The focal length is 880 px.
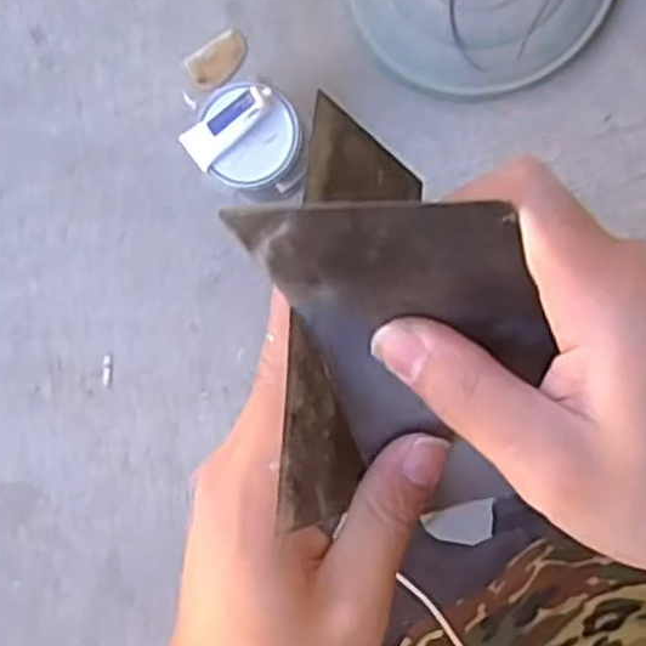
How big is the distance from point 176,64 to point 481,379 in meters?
1.24

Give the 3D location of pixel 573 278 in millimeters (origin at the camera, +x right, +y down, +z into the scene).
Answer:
(62, -11, 220)

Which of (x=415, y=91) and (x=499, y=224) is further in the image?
(x=415, y=91)

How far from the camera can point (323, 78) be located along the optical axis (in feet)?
4.43

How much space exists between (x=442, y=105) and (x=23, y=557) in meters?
0.96

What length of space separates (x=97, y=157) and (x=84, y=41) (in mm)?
182

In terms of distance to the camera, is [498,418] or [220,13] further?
[220,13]

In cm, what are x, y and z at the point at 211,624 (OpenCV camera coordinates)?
(-3.3, 9.0, 26.1)

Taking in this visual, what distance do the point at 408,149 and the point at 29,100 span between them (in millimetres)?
611

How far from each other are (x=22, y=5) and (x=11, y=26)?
37 millimetres

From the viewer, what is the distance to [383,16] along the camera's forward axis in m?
1.29

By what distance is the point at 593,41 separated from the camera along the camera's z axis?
4.279ft

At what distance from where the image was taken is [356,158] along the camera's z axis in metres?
0.30

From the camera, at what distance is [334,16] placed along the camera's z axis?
1.33m

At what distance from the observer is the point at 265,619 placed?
0.25 meters

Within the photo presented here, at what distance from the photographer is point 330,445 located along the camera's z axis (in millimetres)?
273

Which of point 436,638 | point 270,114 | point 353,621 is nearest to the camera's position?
point 353,621

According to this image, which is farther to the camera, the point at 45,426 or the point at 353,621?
the point at 45,426

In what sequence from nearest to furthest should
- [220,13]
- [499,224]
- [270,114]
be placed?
[499,224], [270,114], [220,13]

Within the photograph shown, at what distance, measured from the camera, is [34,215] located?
4.633 feet

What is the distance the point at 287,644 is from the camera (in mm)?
256

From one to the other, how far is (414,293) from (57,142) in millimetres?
1267

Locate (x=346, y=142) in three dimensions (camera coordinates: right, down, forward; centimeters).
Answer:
(0.8, -6.0, 29.2)
